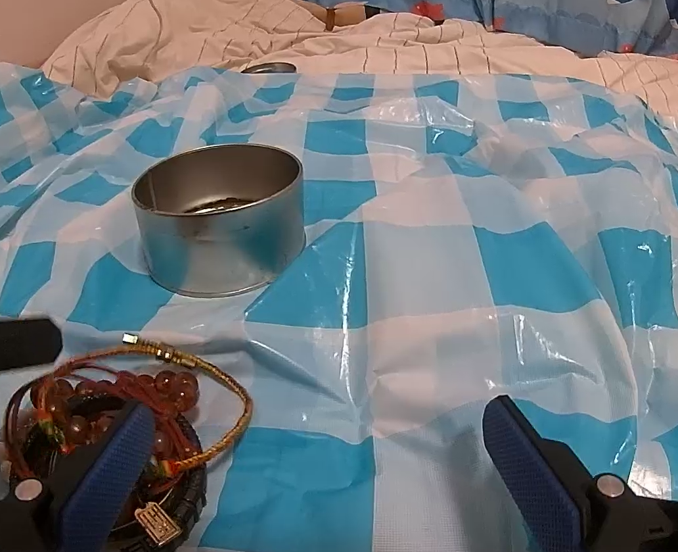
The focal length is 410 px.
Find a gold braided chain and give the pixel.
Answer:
[247,410]

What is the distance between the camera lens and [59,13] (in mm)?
681

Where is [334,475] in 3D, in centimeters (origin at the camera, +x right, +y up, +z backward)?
(-0.1, -6.9, -12.8)

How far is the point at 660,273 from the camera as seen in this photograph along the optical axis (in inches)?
6.55

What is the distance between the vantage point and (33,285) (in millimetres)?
218

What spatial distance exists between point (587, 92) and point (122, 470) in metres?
0.572

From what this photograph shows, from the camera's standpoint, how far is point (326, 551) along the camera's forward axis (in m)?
0.100

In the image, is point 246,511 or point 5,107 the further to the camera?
point 5,107

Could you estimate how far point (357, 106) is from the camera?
1.547ft

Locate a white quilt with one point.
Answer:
(383, 41)

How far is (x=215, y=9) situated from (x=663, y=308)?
1.059 meters

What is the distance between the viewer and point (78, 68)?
22.25 inches

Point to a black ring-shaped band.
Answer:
(179, 515)

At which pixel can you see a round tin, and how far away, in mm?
(219, 225), 183 mm

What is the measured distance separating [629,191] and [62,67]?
848 millimetres

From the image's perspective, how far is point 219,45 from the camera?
2.437 ft

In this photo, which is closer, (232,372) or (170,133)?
(232,372)

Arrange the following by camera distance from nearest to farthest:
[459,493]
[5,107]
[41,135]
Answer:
[459,493] → [5,107] → [41,135]

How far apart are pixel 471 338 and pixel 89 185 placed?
0.323m

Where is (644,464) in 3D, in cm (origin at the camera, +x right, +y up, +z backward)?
(11.7, -6.9, -10.8)

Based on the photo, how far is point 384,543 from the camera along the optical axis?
10.1cm
